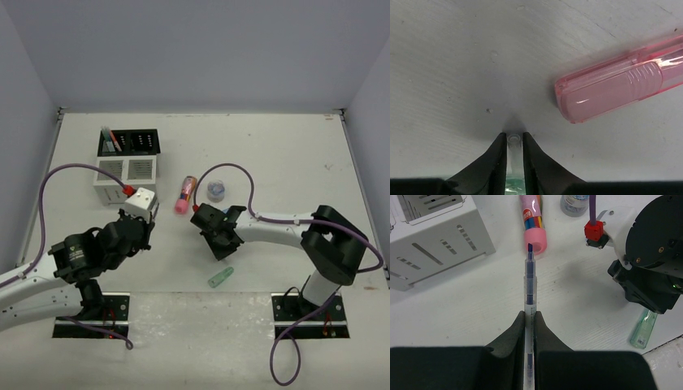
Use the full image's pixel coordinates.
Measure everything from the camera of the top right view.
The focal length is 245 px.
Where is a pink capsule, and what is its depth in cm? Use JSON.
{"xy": [630, 82], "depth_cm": 11.5}
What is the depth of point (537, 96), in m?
0.131
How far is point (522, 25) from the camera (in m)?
0.109
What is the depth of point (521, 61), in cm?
11.9
